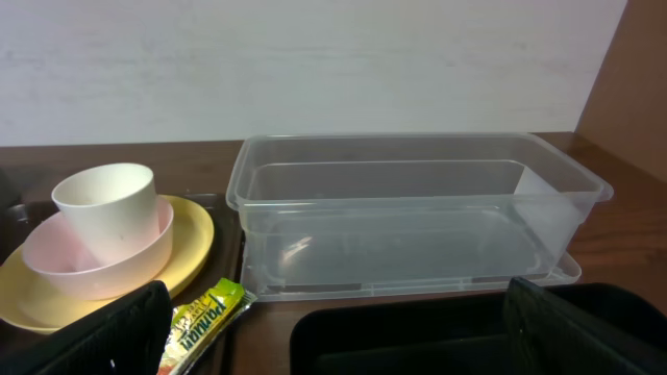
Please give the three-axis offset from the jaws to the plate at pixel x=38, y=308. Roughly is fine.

Left 24 cm / down 14 cm / forward 14 cm

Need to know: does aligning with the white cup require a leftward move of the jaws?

Yes

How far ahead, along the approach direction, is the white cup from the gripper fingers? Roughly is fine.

17 cm

